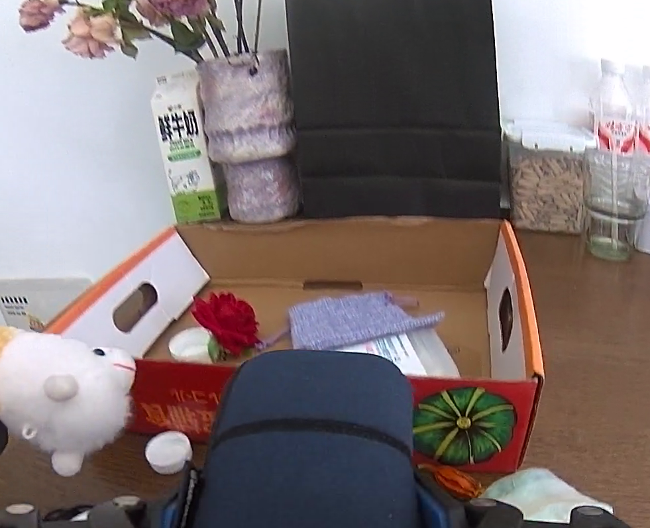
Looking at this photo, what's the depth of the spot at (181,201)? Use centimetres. Maybe 73 cm.
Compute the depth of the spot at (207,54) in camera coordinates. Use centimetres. 65 cm, roughly.
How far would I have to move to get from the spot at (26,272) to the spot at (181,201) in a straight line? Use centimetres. It comes to 63 cm.
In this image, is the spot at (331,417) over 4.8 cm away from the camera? yes
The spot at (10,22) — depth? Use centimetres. Somewhere near 79 cm.
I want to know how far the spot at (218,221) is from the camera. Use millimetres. Depth: 740 mm.
